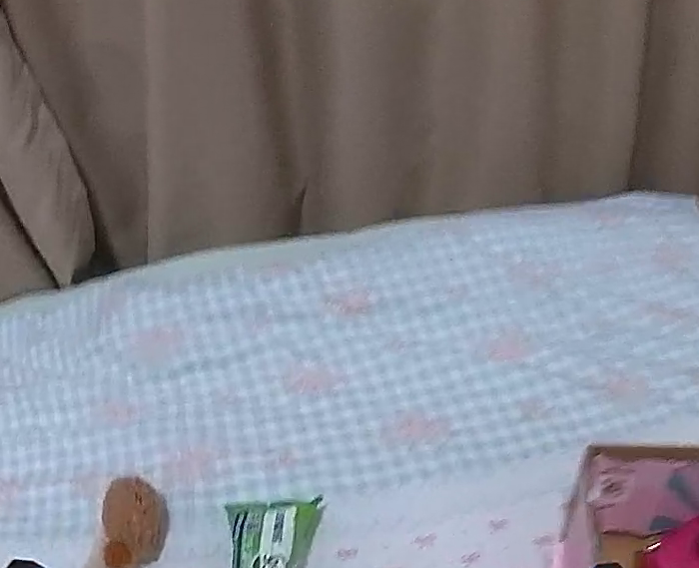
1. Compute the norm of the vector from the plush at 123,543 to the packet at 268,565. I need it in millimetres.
about 117 millimetres
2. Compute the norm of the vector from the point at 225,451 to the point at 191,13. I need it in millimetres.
about 466 millimetres
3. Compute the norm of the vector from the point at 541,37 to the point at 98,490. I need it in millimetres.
about 722 millimetres
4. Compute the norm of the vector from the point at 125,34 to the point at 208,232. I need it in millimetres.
about 282 millimetres
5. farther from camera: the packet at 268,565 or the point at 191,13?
the point at 191,13
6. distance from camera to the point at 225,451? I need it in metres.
about 0.506 metres
